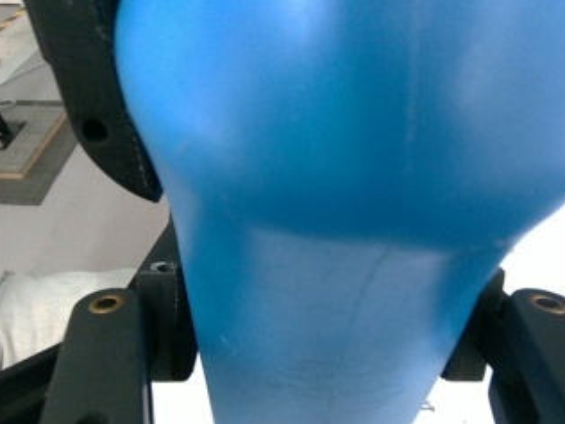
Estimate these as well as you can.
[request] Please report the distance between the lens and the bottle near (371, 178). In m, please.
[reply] 0.041 m.
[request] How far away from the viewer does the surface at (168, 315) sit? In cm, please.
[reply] 7.6 cm.
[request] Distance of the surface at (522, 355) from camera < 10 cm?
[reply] Yes.
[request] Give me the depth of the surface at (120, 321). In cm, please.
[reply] 6.6 cm.
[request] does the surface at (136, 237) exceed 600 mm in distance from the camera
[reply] Yes.
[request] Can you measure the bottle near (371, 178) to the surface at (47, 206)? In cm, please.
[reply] 134.8 cm.
